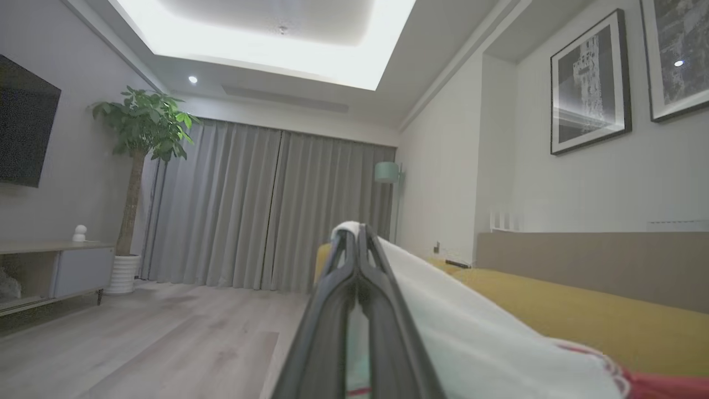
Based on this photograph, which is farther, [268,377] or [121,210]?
[121,210]

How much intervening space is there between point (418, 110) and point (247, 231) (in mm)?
2439

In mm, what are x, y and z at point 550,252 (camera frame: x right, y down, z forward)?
(863, 185, 1168)

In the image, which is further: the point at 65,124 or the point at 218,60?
the point at 218,60

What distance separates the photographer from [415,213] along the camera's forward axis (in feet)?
9.05

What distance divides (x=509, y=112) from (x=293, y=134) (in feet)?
8.23

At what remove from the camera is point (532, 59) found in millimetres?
1747

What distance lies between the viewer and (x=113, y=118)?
2.25 m

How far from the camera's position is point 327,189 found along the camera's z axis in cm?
350.3

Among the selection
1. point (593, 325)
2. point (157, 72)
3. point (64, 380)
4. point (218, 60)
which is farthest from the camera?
point (157, 72)

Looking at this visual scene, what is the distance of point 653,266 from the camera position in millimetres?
783

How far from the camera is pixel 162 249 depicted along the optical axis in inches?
121.79

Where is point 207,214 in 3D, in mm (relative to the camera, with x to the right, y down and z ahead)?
(-1747, 38, 3224)

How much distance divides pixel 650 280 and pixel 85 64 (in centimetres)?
355.1

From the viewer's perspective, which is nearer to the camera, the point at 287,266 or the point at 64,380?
the point at 64,380

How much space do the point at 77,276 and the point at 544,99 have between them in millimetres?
3281

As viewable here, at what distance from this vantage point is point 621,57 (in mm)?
1154

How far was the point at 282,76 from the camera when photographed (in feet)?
9.33

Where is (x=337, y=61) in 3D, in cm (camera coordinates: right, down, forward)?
(-15.2, -139.9, 251.1)

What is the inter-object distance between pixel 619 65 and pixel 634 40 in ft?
0.37

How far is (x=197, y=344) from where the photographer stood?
1630 mm

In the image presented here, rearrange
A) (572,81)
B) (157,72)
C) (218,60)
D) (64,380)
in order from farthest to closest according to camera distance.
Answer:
(157,72) → (218,60) → (572,81) → (64,380)

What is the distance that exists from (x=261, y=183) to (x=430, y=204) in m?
2.09
